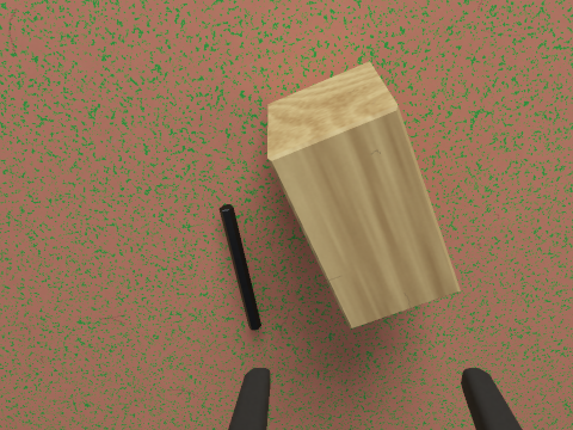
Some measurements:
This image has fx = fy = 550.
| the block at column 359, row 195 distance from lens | 0.142 m |
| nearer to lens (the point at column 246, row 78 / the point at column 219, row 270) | the point at column 246, row 78 |
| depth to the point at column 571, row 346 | 0.230 m |
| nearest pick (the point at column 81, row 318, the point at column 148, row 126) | the point at column 148, row 126 |
